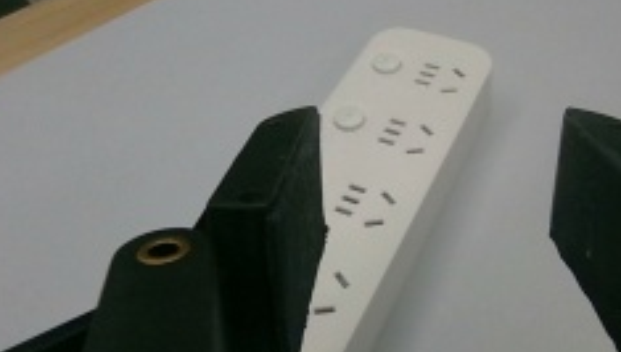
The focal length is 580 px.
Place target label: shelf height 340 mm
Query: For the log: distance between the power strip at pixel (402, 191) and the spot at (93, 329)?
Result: about 7.4 inches
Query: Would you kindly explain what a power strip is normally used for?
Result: It is used to plug several electrical devices into one wall outlet.
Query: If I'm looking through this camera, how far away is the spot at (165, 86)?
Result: about 14.3 inches
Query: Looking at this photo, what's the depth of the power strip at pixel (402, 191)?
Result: about 9.6 inches
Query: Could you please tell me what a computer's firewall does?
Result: It monitors network traffic and blocks connections that aren't allowed.
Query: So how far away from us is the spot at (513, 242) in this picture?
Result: about 9.9 inches
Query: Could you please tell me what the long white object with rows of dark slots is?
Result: A power strip
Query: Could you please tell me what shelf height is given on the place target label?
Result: 340 mm
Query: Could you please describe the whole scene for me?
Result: A white power strip with several sockets and two round buttons lies on a pale grey surface. Two black gripper fingers frame the view, with the left one covering part of the strip. A bit of light wood-coloured edging shows in the top left corner.
